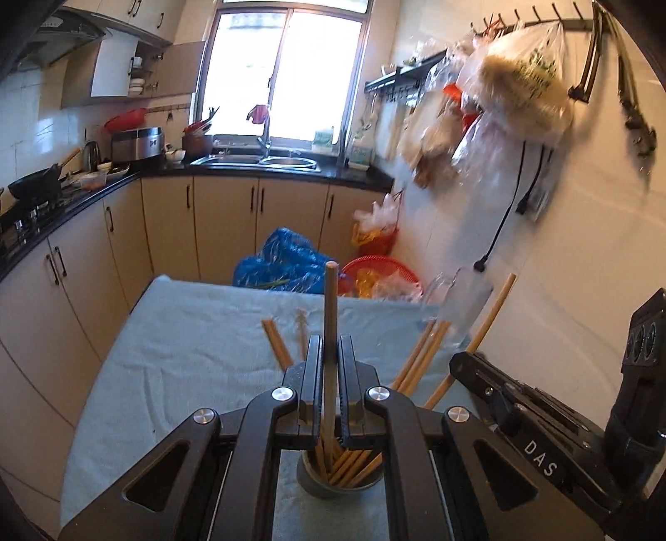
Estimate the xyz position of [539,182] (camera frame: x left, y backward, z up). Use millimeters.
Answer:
(-486, -417, 222)

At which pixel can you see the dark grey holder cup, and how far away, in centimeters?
(333,489), 16.5 centimeters

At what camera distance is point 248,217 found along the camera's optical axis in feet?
4.30

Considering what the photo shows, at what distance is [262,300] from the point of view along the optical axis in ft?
1.62

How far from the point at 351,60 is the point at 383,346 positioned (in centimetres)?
192.8

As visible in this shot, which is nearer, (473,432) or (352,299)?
(473,432)

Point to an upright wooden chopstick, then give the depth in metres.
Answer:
[331,299], 0.117 metres

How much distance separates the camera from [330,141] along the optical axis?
5.411 ft

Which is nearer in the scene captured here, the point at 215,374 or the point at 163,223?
the point at 215,374

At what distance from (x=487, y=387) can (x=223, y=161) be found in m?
1.58

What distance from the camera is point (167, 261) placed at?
138.8cm

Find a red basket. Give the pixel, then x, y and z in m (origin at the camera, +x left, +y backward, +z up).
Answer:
(381,269), at (-0.192, -0.956, 0.031)

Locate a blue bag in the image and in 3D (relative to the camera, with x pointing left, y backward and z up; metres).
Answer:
(283, 257), at (0.159, -0.849, 0.066)

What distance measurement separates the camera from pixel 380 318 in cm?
51.4

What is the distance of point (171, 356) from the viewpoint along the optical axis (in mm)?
334

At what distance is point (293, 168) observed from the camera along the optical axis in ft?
4.26

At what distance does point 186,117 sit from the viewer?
4.403ft

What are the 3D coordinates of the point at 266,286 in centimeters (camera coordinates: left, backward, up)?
(19.7, -76.7, -2.7)

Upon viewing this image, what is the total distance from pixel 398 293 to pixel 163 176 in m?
1.32

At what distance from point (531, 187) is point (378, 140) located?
1.22m

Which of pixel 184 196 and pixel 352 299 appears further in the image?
pixel 184 196
